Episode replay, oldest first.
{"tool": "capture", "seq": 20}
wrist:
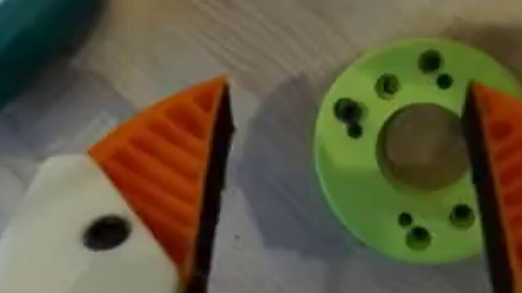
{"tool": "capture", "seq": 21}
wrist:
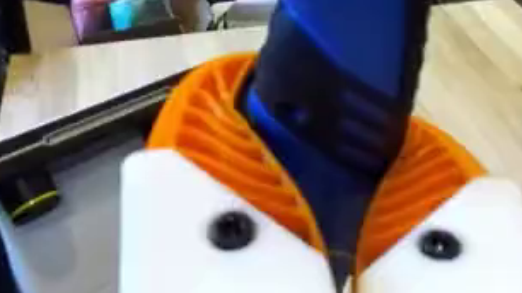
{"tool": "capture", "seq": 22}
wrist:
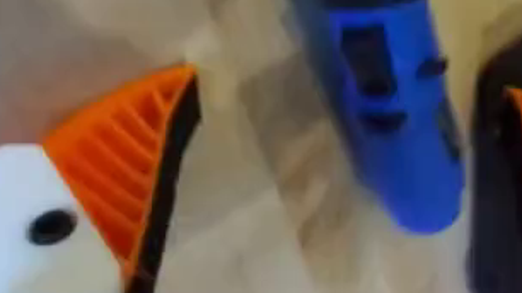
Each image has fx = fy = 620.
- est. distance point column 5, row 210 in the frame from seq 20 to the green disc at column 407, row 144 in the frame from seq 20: 194 mm.
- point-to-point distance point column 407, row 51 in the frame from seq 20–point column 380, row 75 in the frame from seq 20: 14 mm.
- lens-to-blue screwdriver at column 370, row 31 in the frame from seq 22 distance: 197 mm.
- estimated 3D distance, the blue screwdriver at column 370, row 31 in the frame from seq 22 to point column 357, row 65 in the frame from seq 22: 15 mm.
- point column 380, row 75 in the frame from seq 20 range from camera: 239 mm.
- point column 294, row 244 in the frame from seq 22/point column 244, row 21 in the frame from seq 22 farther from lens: Point column 294, row 244 in the frame from seq 22.
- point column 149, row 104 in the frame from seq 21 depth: 288 mm.
